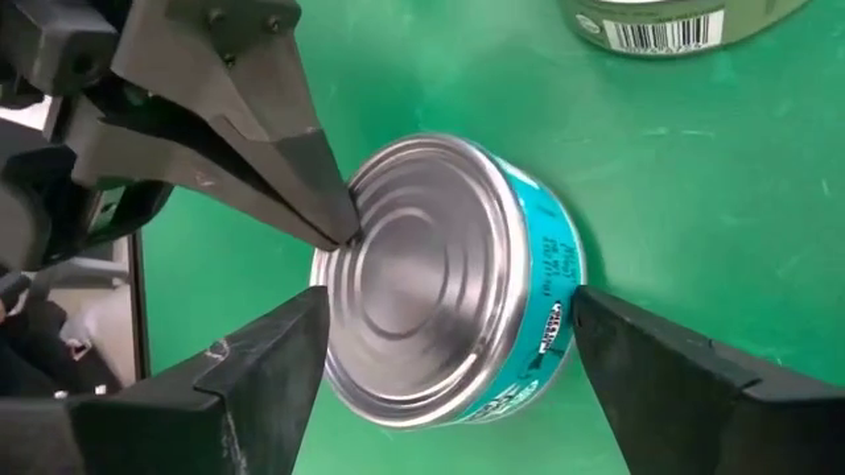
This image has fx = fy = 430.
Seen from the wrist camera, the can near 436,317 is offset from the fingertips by seven millimetres to the left.
